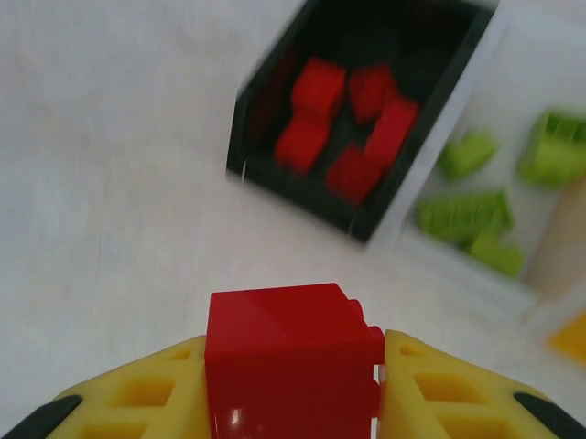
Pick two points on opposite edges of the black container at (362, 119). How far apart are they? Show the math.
Real size ≈ 11.7 cm
Opposite edges: (277, 44), (430, 128)
Apparent size = √((430 - 277)² + (128 - 44)²) = 175 px
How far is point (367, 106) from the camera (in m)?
0.291
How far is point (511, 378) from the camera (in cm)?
24.6
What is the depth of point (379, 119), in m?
0.276
